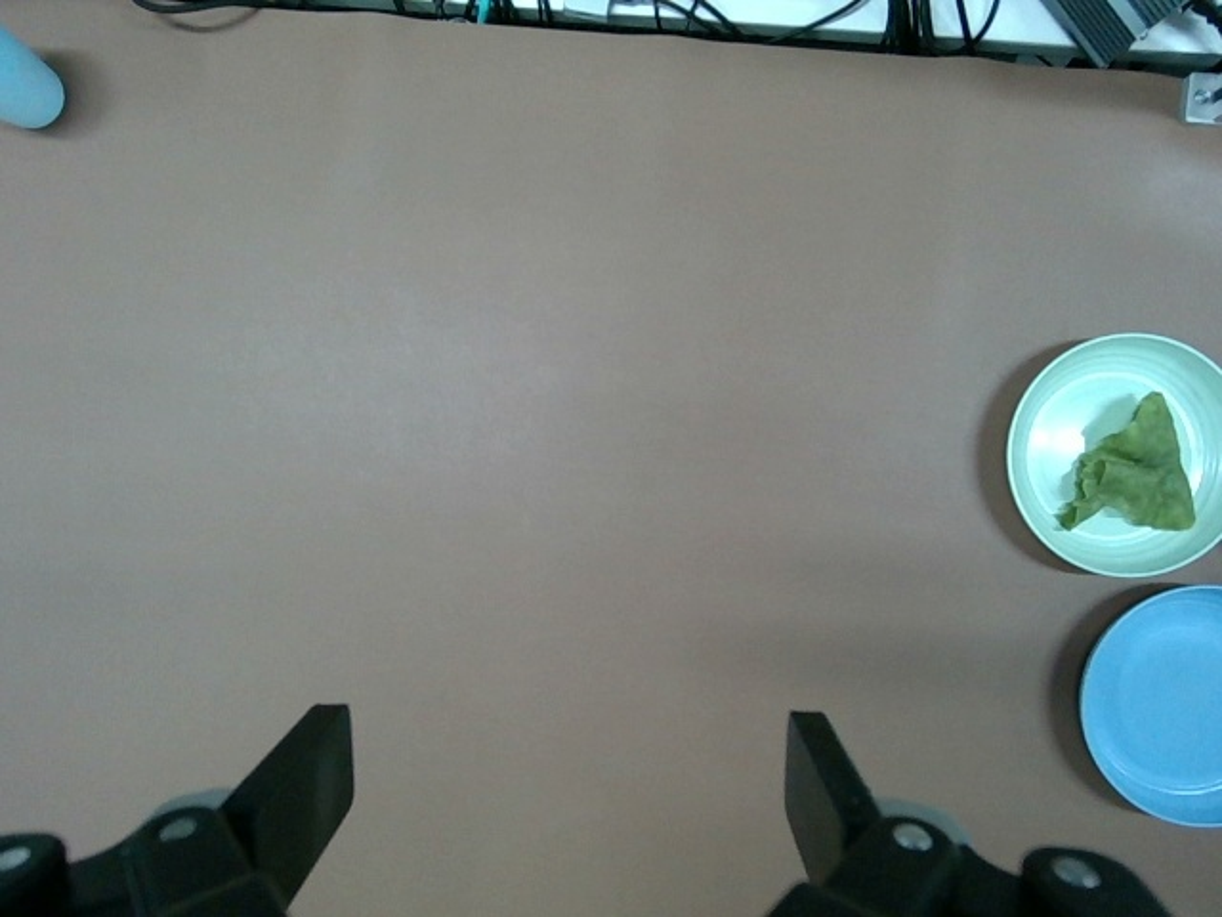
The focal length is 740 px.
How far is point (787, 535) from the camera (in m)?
0.627
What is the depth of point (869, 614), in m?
0.626
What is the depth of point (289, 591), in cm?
63.9
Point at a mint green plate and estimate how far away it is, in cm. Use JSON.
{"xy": [1083, 396], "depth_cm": 60.9}
